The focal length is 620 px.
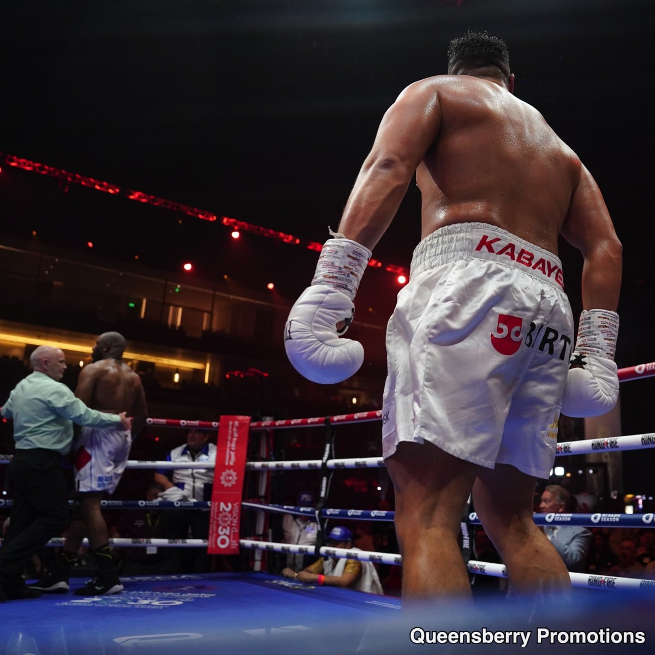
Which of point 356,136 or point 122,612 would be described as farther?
point 356,136

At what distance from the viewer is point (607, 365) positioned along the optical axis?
133 cm

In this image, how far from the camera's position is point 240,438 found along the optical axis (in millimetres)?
3818

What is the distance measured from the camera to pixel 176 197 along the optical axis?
382 inches

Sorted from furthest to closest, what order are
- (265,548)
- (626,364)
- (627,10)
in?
(626,364) > (627,10) > (265,548)

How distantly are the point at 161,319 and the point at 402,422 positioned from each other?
1458 centimetres

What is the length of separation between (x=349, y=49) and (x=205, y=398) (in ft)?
36.0

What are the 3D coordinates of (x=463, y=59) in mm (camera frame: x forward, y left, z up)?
(1518, -334, 657)

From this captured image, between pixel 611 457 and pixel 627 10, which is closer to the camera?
pixel 627 10

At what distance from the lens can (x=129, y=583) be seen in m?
3.23

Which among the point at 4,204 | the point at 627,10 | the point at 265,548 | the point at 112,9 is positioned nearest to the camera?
the point at 265,548

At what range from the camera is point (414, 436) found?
1.06m

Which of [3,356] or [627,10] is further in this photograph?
[3,356]

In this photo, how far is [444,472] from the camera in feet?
3.48

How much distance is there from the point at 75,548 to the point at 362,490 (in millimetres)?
8240

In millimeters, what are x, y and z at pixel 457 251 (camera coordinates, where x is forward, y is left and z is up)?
(1201, -252, 147)

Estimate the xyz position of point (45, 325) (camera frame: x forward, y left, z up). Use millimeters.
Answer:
(13523, 6153, 54)

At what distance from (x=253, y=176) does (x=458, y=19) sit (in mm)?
4102

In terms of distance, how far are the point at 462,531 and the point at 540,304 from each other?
1471 mm

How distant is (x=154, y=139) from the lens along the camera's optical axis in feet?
24.4

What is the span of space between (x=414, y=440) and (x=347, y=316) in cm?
25

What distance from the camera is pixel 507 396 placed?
1131 mm

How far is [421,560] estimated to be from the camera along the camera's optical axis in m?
0.99
